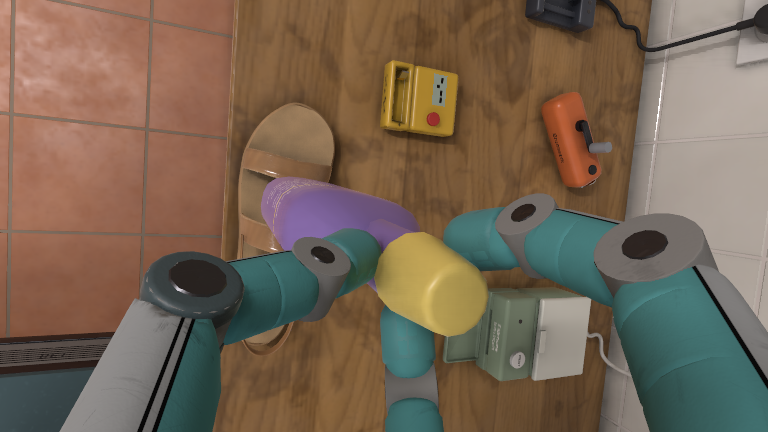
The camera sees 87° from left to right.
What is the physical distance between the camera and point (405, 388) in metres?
0.154

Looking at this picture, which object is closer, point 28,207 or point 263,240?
point 263,240

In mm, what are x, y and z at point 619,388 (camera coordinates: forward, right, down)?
(663, 383, 281)

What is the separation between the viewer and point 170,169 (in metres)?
1.183

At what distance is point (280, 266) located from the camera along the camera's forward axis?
0.373 ft

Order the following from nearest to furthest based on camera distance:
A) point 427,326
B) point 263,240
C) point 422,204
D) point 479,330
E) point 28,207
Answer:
point 427,326, point 263,240, point 422,204, point 479,330, point 28,207

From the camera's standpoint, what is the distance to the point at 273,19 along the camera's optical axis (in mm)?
428

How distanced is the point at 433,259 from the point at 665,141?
25.44 inches

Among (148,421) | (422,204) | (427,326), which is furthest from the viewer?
(422,204)

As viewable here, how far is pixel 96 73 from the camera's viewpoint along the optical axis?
3.587 feet

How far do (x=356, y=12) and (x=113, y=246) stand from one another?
1050 mm

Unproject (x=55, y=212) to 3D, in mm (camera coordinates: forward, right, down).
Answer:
(1088, -877, -9)

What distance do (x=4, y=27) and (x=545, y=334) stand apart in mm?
1395

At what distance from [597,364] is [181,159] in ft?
3.781

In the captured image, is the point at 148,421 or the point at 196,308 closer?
the point at 148,421

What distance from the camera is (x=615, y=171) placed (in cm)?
64.5

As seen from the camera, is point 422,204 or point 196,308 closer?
point 196,308

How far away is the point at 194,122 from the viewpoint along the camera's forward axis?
119.5 cm

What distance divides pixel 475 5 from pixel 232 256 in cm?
42.6

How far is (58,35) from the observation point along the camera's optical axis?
1.054 meters

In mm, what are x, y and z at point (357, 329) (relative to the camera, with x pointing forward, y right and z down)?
(500, -32, 139)

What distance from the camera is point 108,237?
1141 mm
